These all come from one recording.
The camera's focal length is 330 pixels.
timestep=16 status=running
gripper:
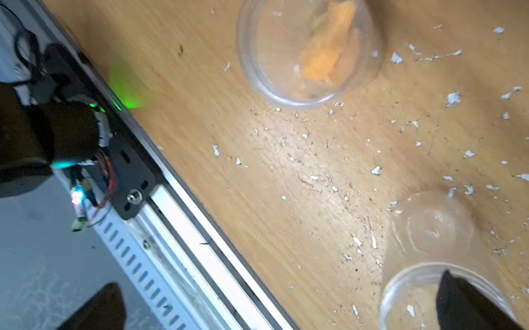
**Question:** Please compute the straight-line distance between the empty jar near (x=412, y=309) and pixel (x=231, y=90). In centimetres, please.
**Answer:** Estimated: 21.5 centimeters.

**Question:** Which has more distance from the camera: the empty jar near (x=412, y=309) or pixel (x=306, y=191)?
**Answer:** That's pixel (x=306, y=191).

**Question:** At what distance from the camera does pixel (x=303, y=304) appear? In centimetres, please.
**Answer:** 32.8 centimeters from the camera.

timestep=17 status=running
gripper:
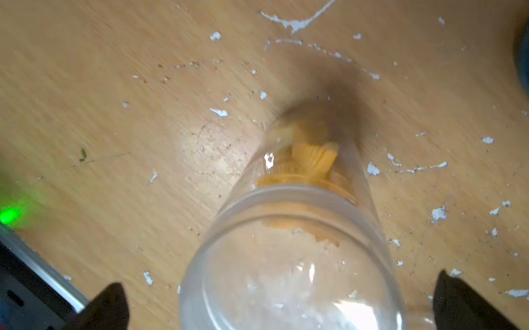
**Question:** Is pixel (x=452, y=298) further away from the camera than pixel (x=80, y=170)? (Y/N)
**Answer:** N

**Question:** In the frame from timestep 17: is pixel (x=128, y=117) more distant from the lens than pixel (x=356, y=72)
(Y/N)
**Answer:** Y

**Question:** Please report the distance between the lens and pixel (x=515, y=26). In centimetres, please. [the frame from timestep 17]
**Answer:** The depth is 16.9 centimeters.

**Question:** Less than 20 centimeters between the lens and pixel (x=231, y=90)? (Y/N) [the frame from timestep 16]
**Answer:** N

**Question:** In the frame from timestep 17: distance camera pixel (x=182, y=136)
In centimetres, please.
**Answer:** I'd estimate 22.4 centimeters.

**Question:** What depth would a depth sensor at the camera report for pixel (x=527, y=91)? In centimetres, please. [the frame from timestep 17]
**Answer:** Roughly 17.5 centimeters from the viewpoint.

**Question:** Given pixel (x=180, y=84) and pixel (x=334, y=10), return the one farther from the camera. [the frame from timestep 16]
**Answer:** Pixel (x=180, y=84), it's more distant.

